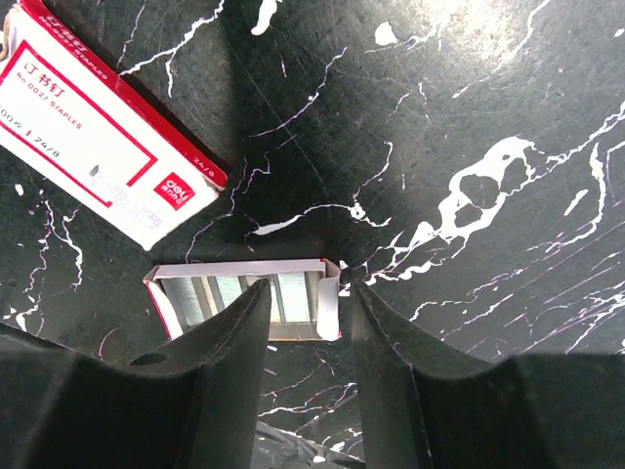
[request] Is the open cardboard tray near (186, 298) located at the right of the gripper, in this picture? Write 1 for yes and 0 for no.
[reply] 0
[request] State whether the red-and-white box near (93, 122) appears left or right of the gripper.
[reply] Left
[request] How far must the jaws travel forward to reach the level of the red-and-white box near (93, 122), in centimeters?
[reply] 1.3cm
